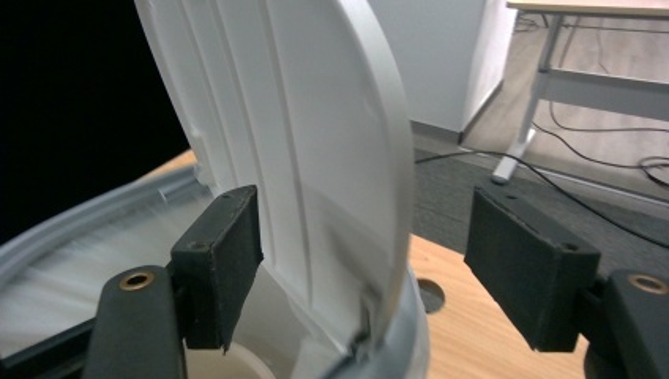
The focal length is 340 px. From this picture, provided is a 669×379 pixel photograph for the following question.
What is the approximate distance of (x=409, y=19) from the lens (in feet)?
4.97

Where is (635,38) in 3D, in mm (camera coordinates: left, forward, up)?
(-2376, 2693, 1186)

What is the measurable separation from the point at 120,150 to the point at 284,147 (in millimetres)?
1426

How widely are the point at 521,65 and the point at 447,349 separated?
267.6 cm

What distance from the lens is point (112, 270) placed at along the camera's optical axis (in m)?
0.21

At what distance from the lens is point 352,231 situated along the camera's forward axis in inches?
4.41

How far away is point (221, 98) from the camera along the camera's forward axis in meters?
0.15

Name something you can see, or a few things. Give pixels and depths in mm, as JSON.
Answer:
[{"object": "raised lid", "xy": [316, 158], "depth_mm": 114}]

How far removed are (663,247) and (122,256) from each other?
162.0 cm

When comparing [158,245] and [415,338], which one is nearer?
[415,338]

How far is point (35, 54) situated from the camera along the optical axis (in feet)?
3.25

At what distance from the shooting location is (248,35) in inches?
4.40

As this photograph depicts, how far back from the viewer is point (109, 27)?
1.12 meters

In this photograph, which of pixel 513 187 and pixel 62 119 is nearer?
pixel 62 119

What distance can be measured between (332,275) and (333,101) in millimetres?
73

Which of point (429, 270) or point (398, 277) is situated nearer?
point (398, 277)

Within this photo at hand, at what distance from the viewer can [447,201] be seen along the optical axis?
1.44m

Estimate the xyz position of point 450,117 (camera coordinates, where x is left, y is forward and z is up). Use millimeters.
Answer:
(-586, 1722, 359)
